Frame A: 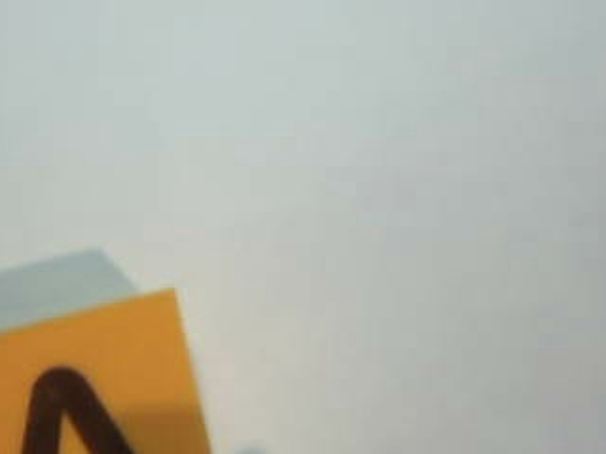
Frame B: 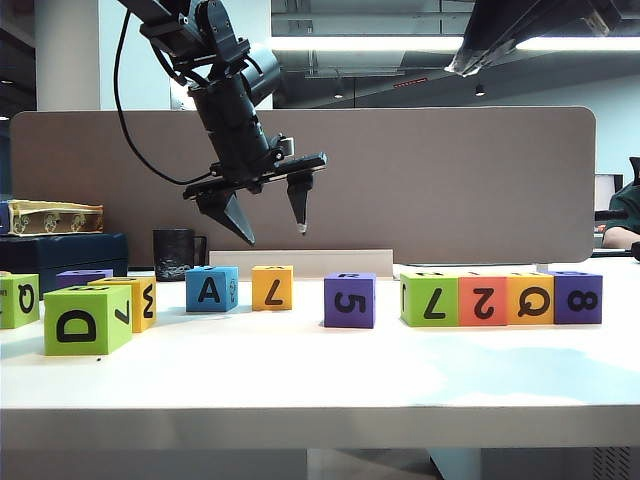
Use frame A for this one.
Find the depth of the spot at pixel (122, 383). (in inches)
Maybe 5.4 inches.

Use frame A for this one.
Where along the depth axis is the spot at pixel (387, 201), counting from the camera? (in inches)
Looks like 8.2 inches.

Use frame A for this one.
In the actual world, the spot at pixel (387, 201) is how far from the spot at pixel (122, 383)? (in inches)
Approximately 3.6 inches.

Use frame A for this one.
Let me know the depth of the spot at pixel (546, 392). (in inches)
Looks like 8.5 inches.

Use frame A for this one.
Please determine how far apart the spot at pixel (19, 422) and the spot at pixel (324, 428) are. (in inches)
Around 3.3 inches.

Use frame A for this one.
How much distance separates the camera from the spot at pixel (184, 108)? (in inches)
Approximately 7.8 inches.

